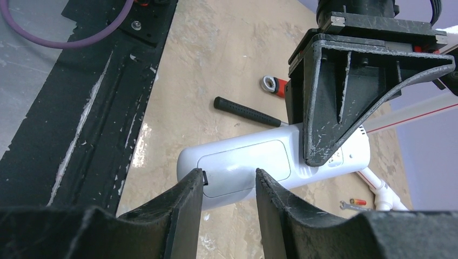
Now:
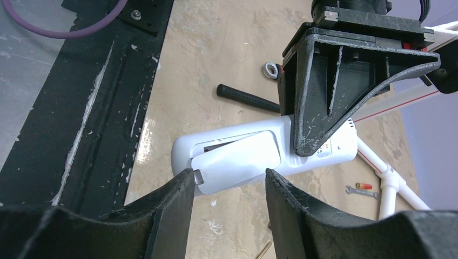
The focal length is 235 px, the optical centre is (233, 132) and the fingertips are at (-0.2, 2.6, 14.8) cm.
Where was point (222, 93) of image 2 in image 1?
[219, 106]
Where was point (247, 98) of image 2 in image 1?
[244, 111]
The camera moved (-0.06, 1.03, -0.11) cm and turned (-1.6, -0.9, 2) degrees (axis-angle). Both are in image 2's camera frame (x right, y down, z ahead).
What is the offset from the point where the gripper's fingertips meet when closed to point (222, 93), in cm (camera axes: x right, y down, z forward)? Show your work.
Match in image 1: (219, 106)
Lens distortion: small
Corrected for the turn = (219, 106) rotated by (1.6, 0.9, -2) degrees = (222, 100)
Parallax in y = 100 - 93 = 7 px, too small to triangulate
Estimated depth ≈ 36.0 cm
Right of the camera = (x - centre x) × depth / focal length = (222 - 233) × 36.0 / 235 = -1.7 cm
Down from the camera = (y - centre y) × depth / focal length = (93 - 132) × 36.0 / 235 = -6.0 cm
Offset = (right, down, depth) - fingertips = (-1.7, -6.0, 36.0) - (-0.2, 2.6, 14.8) = (-1.5, -8.6, 21.2) cm
Between the fingers? no
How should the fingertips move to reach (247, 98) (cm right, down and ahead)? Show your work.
Match in image 1: (244, 111)
Lens distortion: small
Corrected for the turn = (244, 111) rotated by (1.6, 0.9, -2) degrees = (247, 104)
Parallax in y = 104 - 98 = 6 px, too small to triangulate
Estimated depth ≈ 37.8 cm
Right of the camera = (x - centre x) × depth / focal length = (247 - 233) × 37.8 / 235 = 2.3 cm
Down from the camera = (y - centre y) × depth / focal length = (98 - 132) × 37.8 / 235 = -5.5 cm
Offset = (right, down, depth) - fingertips = (2.3, -5.5, 37.8) - (-0.2, 2.6, 14.8) = (2.5, -8.1, 23.0) cm
Between the fingers? no
